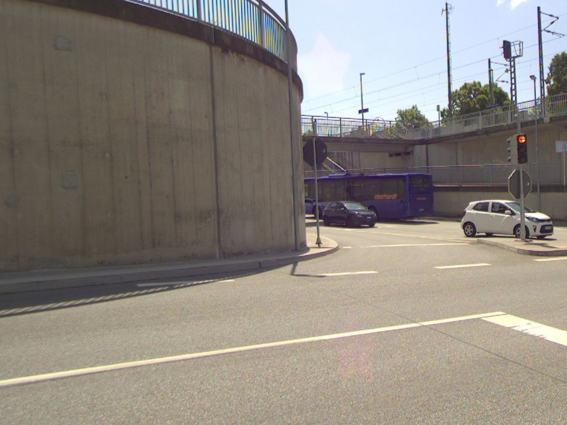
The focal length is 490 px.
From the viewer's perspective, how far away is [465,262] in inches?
403

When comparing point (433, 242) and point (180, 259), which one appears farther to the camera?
point (433, 242)

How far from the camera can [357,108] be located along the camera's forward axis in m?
46.9

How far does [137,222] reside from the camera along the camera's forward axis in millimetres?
9924

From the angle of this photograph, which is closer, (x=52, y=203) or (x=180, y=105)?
(x=52, y=203)

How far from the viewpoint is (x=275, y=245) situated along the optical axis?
13497 mm

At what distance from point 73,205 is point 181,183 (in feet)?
6.86

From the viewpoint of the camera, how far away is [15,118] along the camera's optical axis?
868 centimetres

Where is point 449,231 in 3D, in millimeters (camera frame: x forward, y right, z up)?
(20404, 7075, -785)

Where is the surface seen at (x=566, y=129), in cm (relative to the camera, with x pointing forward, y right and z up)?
(2865, 1766, 495)

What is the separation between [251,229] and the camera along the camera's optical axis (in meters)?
12.4

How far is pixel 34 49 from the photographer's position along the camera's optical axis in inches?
347

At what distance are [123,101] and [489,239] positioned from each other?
11534mm

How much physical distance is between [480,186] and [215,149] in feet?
76.9

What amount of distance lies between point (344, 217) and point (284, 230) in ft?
45.4

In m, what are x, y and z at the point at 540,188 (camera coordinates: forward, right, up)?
(27.49, 15.19, 1.36)

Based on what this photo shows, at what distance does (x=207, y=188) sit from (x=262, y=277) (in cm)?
333

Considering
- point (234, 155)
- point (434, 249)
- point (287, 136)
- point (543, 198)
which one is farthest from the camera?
point (543, 198)

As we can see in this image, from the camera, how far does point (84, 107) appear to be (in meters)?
9.25

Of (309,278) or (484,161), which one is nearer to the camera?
(309,278)

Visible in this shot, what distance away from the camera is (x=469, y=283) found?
787 centimetres

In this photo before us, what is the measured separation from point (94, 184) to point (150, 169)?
3.54 ft

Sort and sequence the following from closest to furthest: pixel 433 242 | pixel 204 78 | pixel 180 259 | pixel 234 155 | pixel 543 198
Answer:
1. pixel 180 259
2. pixel 204 78
3. pixel 234 155
4. pixel 433 242
5. pixel 543 198
